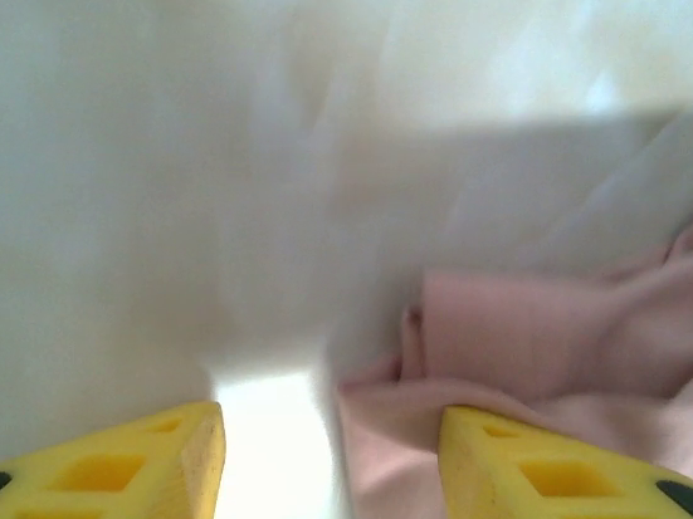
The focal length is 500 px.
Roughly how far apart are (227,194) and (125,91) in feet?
0.077

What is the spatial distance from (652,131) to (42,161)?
5.68 inches

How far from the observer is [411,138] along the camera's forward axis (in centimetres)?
10.2

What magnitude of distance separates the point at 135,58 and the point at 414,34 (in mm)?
53

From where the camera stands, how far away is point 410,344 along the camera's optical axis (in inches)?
4.45

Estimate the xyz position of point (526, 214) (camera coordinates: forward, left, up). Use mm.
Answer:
(120, -43, 11)

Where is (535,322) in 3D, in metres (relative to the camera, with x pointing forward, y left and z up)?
(0.125, -0.047, -0.016)

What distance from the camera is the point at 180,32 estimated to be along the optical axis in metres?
0.079

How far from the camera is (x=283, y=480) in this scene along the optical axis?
0.347 ft

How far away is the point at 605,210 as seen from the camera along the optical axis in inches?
5.23

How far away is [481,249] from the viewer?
0.381ft

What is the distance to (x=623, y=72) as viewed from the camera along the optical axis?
125 millimetres

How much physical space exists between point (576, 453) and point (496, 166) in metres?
0.063

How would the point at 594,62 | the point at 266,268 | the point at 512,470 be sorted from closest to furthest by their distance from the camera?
the point at 512,470, the point at 266,268, the point at 594,62

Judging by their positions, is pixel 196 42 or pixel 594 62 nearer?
pixel 196 42

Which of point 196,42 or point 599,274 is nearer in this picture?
point 196,42

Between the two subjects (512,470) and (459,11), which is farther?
(459,11)

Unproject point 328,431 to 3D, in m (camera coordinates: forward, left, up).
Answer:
(0.108, 0.004, -0.037)

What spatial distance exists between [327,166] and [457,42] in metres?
0.039

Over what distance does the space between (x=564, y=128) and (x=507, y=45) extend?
0.026 m

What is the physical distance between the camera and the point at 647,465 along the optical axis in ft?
0.233

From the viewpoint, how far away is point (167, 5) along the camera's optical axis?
7.7 cm

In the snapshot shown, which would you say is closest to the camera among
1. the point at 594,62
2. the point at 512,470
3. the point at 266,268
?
the point at 512,470
